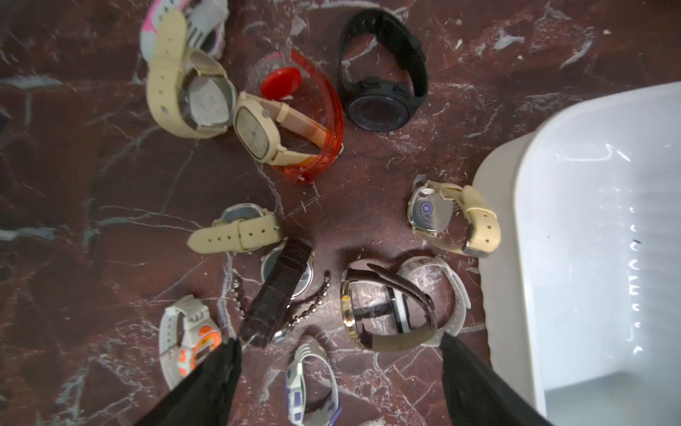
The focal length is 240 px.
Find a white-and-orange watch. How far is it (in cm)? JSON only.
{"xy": [181, 358], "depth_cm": 16.2}
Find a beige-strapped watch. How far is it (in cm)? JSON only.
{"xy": [431, 203], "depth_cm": 18.7}
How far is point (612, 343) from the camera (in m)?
0.211
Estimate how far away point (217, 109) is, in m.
0.173
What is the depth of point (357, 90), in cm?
15.0
